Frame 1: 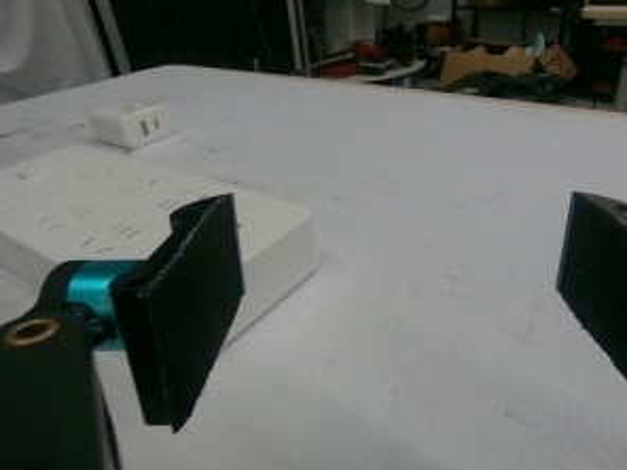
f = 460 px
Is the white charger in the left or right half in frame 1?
left
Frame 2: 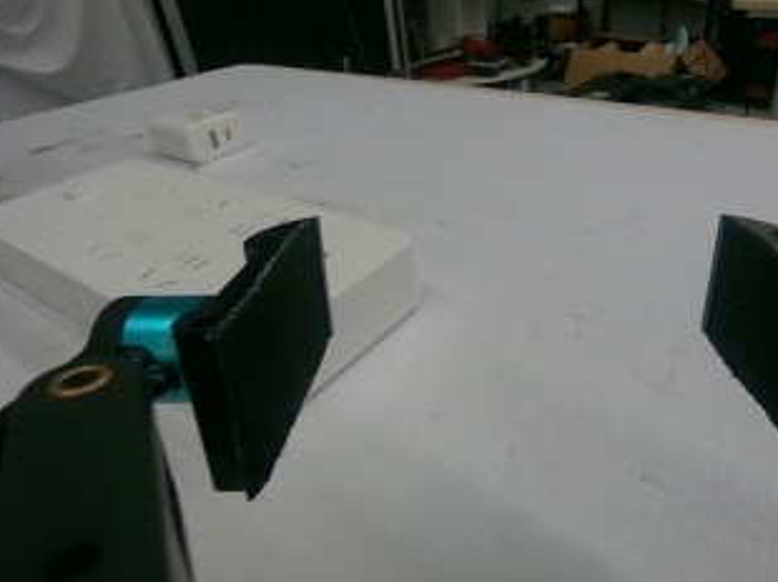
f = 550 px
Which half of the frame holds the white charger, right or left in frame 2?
left
